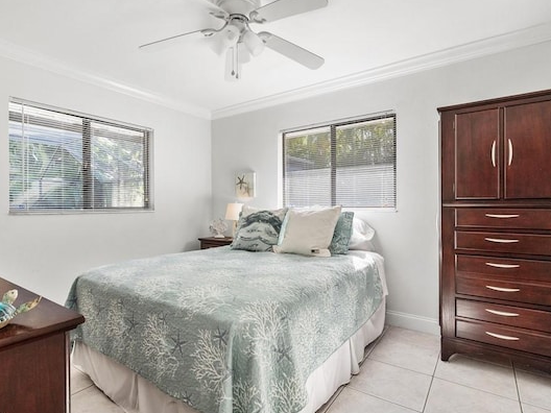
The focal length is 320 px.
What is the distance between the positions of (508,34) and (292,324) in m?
2.73

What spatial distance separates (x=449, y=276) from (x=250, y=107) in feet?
9.61

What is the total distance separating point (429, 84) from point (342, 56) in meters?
0.82

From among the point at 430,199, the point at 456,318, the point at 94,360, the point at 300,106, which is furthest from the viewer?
the point at 300,106

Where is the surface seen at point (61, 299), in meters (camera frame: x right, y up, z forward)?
(-2.01, -0.87, 2.91)

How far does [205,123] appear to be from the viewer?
4.40 metres

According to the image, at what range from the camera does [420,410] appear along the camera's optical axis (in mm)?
1785

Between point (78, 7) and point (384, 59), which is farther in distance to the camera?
point (384, 59)

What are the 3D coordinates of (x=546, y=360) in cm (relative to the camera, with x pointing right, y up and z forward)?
(166, -95, 200)

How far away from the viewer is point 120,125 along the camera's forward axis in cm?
347

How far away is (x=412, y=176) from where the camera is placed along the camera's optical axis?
9.75ft

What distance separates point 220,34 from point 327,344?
2.13m

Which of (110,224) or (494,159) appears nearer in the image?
(494,159)

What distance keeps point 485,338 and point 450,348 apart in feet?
0.81

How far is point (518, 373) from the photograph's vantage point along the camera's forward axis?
217cm

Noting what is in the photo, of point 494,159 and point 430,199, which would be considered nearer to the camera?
point 494,159

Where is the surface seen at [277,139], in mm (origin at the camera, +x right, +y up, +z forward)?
(13, 809, 3853)

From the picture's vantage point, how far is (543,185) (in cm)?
201

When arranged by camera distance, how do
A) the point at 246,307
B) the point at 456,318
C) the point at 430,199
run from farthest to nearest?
the point at 430,199
the point at 456,318
the point at 246,307

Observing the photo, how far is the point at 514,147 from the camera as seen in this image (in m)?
2.09

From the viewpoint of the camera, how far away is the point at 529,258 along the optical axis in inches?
81.0

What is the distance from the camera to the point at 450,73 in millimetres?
2810

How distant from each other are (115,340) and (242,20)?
6.76 ft
